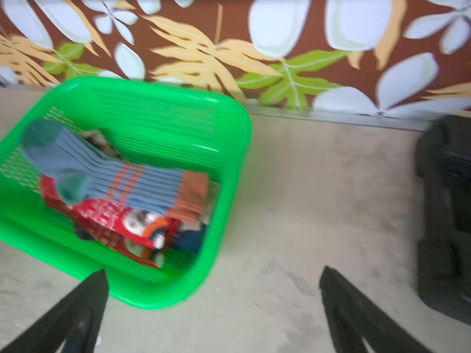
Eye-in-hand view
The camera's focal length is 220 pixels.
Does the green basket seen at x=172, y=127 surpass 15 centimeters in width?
Yes

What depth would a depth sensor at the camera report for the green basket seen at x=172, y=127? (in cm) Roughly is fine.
40 centimeters

